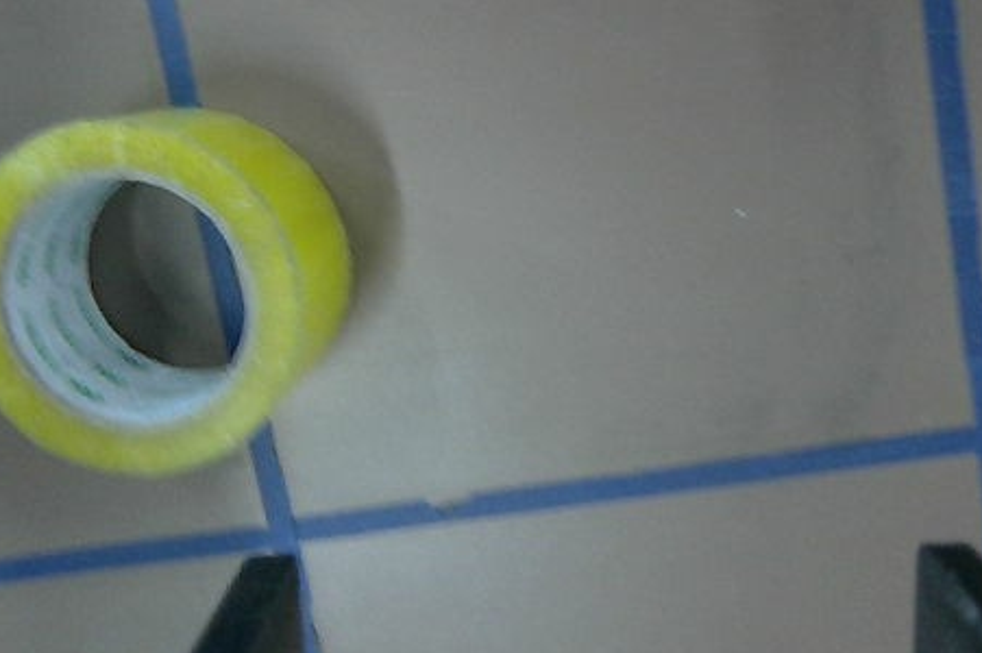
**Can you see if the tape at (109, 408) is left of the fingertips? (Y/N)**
Y.

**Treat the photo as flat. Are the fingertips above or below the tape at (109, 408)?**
The fingertips appear below the tape at (109, 408) in the photo.

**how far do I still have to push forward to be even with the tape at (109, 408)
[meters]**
Still 0.153 meters.

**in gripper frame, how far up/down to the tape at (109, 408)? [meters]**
You'd move 0.020 meters down.

